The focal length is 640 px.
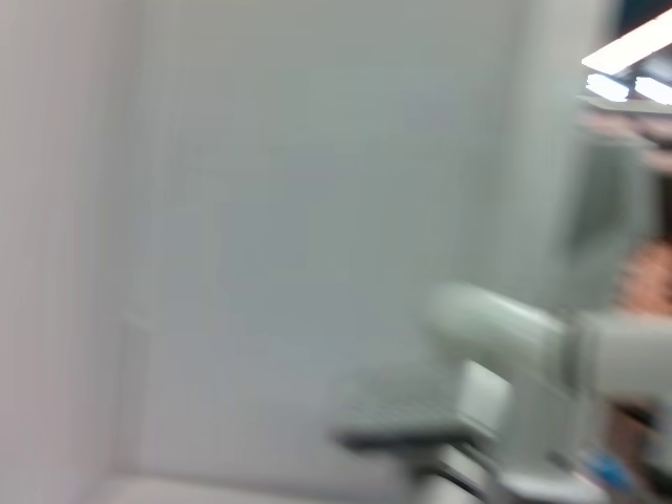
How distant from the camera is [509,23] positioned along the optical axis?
2.355 ft

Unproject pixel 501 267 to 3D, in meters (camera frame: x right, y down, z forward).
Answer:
(0.205, 0.014, 0.765)

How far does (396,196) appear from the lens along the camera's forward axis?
0.759 m

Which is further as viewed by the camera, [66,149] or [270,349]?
[270,349]

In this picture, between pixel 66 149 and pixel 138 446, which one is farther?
pixel 138 446

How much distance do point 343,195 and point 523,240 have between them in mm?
217

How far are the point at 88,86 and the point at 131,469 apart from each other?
18.29 inches

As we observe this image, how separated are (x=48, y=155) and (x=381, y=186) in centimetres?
36.3

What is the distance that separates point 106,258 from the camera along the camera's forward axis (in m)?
0.788

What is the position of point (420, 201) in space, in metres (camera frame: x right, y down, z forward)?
(0.108, -0.065, 0.758)

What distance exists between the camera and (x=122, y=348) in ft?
2.669

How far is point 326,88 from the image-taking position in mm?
743

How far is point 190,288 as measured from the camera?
79.4cm

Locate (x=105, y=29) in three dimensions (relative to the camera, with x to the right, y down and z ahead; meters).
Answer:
(-0.251, -0.253, 0.723)

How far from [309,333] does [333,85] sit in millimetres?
300

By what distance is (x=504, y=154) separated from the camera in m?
0.742

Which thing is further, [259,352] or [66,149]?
[259,352]

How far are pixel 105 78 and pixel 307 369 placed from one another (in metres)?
0.419

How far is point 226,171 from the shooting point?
0.766m

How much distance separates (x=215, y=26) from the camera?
73.9 centimetres

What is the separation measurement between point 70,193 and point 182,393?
0.930 feet
